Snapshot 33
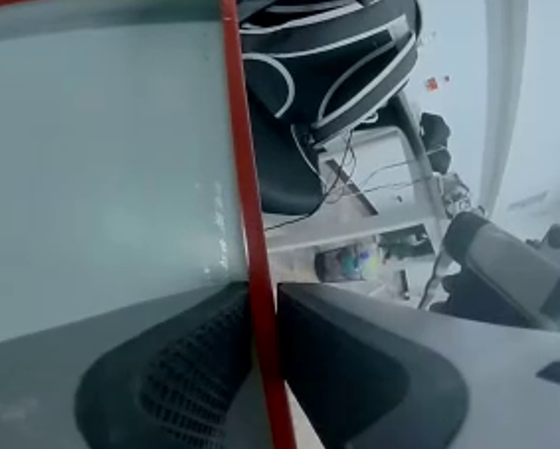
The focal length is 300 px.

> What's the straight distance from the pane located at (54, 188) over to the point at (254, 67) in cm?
Close to 54.7 cm.
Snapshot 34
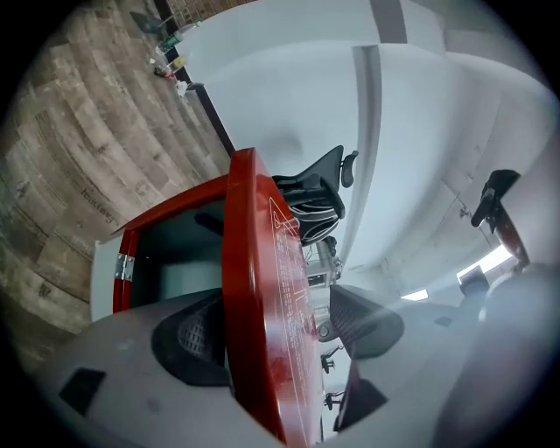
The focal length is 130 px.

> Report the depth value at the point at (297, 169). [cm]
About 138.1 cm.
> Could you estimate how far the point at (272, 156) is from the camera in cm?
The depth is 127.2 cm.
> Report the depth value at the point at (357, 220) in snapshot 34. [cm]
Around 199.2 cm.
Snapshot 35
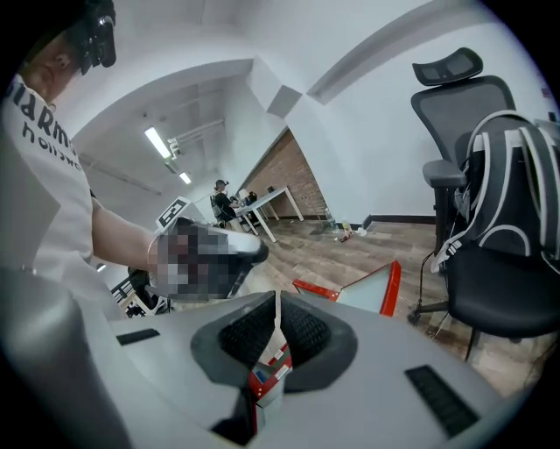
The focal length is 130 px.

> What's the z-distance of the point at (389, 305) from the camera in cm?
Maybe 15.7 cm.
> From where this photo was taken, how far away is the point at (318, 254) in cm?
Close to 140.4 cm.
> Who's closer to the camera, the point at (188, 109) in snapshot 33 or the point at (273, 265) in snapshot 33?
The point at (188, 109) in snapshot 33, it seems.
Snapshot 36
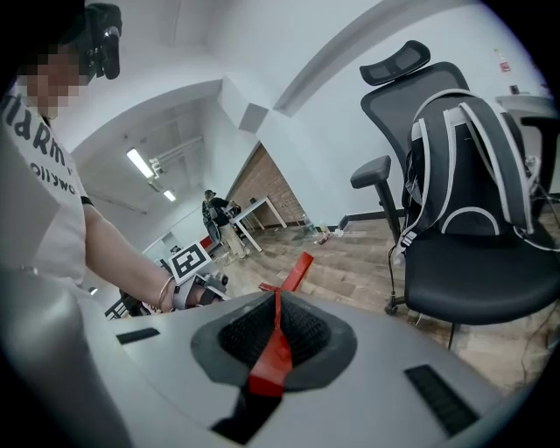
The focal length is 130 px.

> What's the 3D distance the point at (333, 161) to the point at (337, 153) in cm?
9.9 cm or so.
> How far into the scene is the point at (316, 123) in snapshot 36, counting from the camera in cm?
Looks like 102.8 cm.
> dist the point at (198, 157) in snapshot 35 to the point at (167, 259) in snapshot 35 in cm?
approx 505.4 cm
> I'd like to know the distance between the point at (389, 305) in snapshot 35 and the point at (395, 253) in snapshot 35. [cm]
Best guess: 101.5 cm.
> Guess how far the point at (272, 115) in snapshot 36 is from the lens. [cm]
Close to 108.4 cm.
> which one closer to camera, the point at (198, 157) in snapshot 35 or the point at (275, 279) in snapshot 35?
Going with the point at (275, 279) in snapshot 35.
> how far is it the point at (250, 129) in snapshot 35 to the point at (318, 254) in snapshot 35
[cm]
I'd say 227.7 cm.
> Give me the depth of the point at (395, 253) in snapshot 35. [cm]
Estimated at 83.4 cm.
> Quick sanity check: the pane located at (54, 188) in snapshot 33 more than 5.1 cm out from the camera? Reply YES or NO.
YES
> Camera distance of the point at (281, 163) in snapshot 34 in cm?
Approximately 133.4 cm.
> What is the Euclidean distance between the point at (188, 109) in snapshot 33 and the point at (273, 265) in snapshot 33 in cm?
Roughly 133.1 cm in a straight line.
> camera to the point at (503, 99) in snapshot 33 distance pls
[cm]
About 171.0 cm from the camera.
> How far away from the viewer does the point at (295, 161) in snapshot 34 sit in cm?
Estimated at 132.2 cm.
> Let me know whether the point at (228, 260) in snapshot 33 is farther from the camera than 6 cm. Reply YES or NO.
YES
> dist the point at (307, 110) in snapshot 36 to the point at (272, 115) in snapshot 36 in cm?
Looks like 34.5 cm.
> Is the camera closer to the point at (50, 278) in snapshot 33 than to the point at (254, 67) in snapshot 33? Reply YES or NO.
YES
